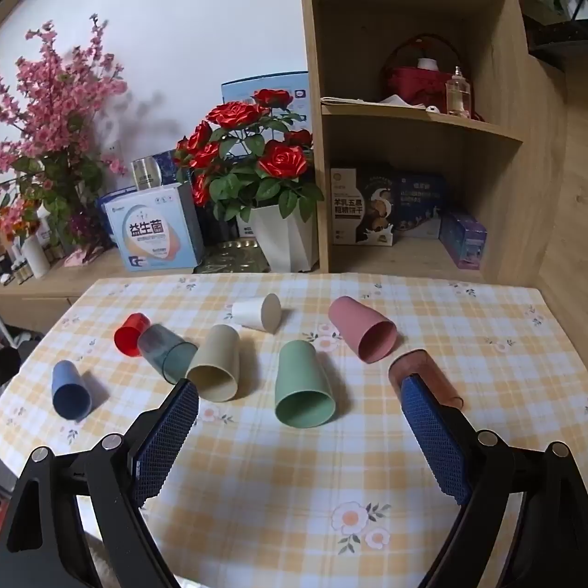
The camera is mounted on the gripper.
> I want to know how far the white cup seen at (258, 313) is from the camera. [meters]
0.451 meters.
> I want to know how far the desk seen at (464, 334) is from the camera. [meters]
0.445 meters.
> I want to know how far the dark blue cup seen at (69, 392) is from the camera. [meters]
0.370 meters.
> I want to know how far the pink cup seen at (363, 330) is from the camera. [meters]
0.383 meters.
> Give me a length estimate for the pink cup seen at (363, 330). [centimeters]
12.1 centimeters.
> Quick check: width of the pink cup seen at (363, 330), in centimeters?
6.4 centimeters.
